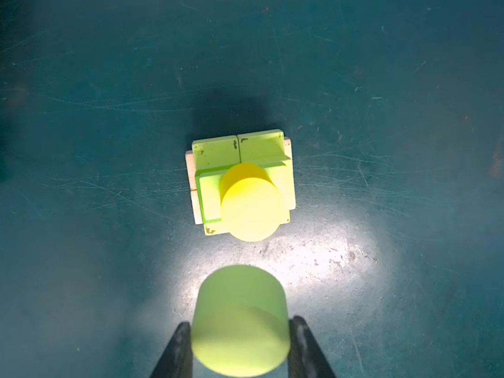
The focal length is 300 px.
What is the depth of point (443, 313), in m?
0.27
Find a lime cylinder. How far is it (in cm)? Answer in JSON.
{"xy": [240, 323], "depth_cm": 8.8}
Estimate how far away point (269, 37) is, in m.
0.21
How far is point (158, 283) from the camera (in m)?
0.24
